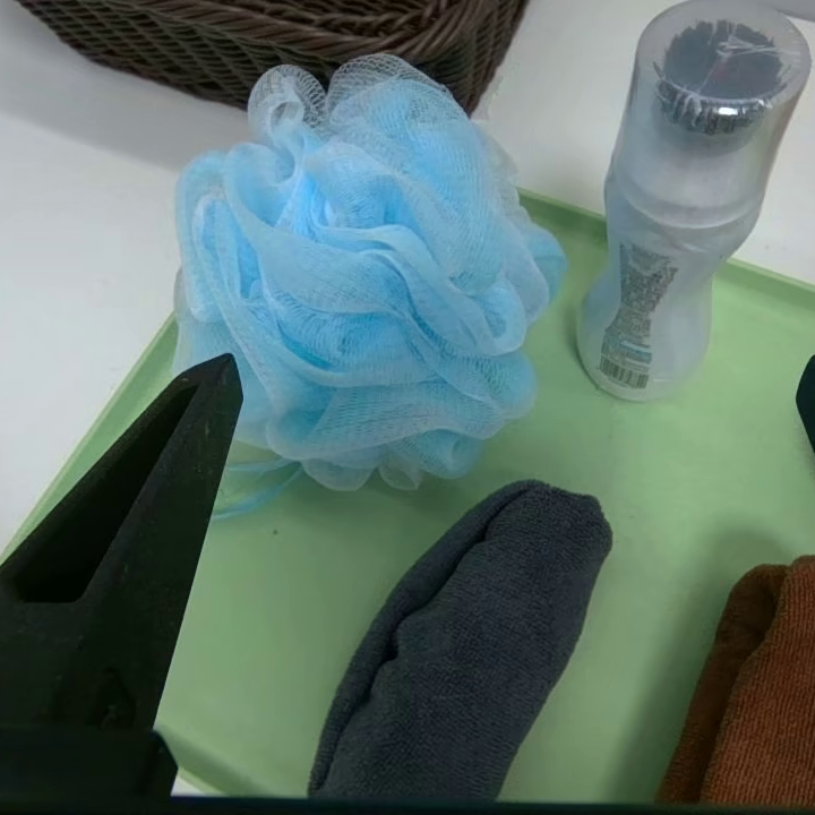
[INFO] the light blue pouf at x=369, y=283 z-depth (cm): 21
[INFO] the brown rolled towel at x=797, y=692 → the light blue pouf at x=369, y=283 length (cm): 16
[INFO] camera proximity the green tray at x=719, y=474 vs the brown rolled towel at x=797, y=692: brown rolled towel
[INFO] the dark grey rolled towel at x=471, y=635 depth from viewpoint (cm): 22
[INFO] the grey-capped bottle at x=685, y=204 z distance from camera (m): 0.18
